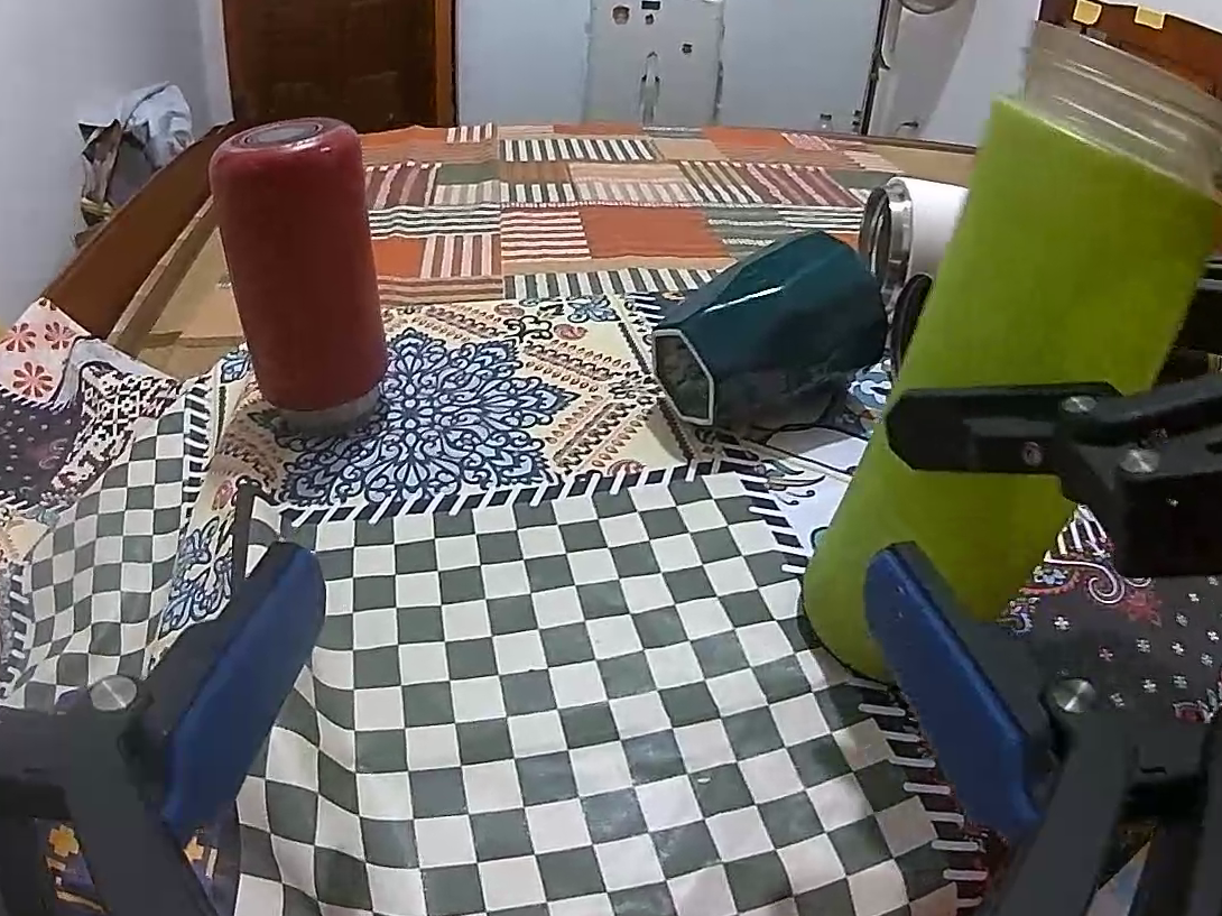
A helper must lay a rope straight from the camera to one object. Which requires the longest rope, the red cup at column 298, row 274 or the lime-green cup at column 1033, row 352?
The red cup.
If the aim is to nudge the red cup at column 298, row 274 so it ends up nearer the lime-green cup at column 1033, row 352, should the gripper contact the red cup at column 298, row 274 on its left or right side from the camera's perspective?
Left.
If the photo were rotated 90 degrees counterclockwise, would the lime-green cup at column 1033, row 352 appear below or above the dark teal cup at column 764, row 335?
Above.
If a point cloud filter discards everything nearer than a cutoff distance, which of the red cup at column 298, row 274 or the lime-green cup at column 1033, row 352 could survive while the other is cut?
The red cup.
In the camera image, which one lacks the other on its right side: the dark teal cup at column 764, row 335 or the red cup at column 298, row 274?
The dark teal cup.
